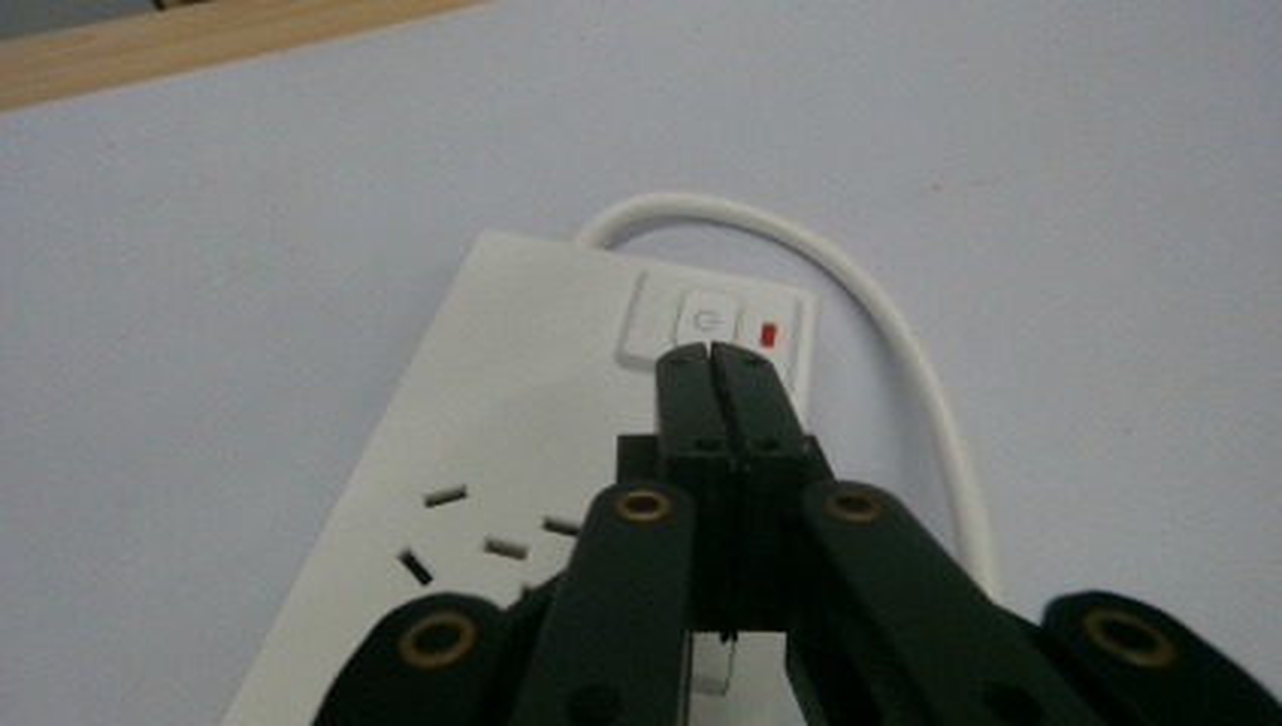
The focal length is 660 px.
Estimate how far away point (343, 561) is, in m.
0.12
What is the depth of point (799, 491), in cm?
7.9
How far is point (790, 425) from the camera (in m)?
0.09
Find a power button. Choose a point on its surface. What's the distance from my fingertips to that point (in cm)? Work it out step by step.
Where the fingertips would meet: at (697, 407), depth ≈ 11.4 cm
Power button: at (709, 310), depth ≈ 14.9 cm
Forward = object depth − fingertip depth = 14.9 − 11.4 = 3.5 cm
Right of the fingertips ≈ 0.6 cm
Down from the fingertips ≈ -2.0 cm
Distance = √(forward² + right² + down²) = √(3.5² + 0.6² + (-2.0)²) = 4.1 cm
